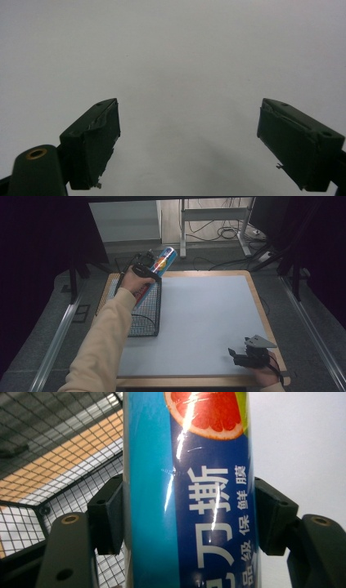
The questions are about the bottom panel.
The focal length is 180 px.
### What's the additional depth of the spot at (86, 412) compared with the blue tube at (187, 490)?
94.9 cm

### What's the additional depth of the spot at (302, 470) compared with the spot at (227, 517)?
19.6 cm

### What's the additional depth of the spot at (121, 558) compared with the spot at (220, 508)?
18.7 cm

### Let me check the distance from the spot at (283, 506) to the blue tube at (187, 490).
4.2 cm

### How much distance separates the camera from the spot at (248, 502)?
7.4 cm

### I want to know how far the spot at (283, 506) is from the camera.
7.4 cm

